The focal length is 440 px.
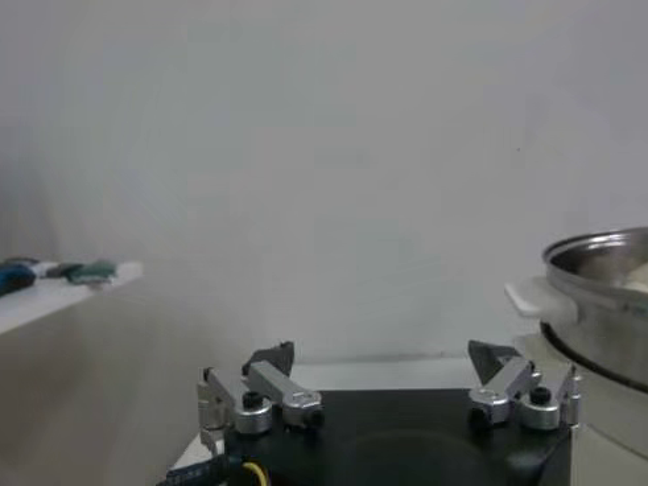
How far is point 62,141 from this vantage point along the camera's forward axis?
750 millimetres

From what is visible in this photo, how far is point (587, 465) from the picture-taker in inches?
13.28

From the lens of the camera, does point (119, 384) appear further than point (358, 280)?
Yes

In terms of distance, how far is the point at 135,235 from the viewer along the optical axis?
761mm

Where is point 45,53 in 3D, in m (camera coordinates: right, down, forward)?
(-0.440, -0.300, 0.724)

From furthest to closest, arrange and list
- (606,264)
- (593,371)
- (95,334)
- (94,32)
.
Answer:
(95,334) → (94,32) → (606,264) → (593,371)

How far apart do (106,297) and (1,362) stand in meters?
0.260

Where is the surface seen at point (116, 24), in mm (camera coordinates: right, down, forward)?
(-318, -336, 694)

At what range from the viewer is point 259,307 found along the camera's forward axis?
0.746 m

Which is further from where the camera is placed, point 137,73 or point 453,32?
point 137,73

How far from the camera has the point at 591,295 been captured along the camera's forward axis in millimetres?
310

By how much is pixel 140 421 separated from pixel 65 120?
54.6cm

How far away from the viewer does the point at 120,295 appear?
2.583ft

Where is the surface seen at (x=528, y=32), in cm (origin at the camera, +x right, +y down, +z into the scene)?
(29.1, -29.9, 59.2)

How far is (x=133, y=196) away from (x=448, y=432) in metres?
0.714

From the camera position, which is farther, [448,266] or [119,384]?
[119,384]

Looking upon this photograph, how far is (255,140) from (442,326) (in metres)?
0.423

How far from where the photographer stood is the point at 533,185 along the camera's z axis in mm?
630

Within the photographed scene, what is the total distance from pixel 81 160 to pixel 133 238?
0.152 meters

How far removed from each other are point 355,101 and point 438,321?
0.372m

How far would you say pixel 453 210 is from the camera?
2.159 feet

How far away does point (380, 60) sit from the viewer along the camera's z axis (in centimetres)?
63.5

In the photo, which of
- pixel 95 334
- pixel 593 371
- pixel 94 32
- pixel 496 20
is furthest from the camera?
pixel 95 334
